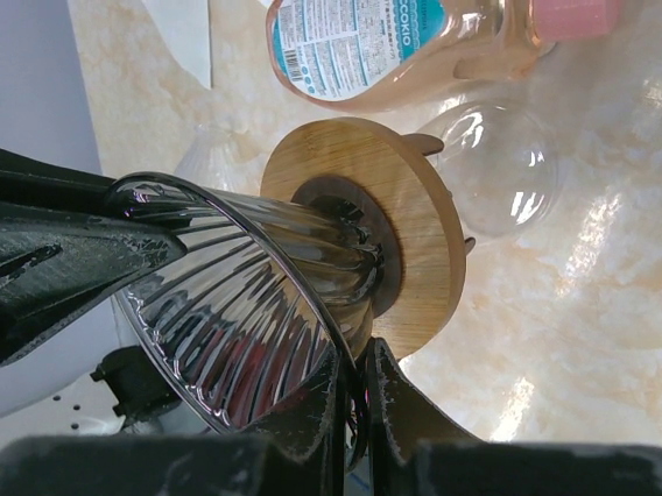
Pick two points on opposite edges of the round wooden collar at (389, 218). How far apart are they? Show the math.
Physical span: about 8.6 cm
Edge pixels: (312, 122), (457, 303)
Apparent span = sqrt((457 - 312)^2 + (303 - 122)^2) = 232 px
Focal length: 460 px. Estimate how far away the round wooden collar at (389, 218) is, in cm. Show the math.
Distance from the camera = focal length * physical span / apparent span = 460 * 8.6 / 232 = 17.1 cm
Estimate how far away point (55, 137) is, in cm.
63.6
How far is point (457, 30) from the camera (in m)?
0.22
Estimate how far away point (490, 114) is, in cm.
27.2
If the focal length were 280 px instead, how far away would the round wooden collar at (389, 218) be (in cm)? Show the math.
Distance from the camera = focal length * physical span / apparent span = 280 * 8.6 / 232 = 10.4 cm
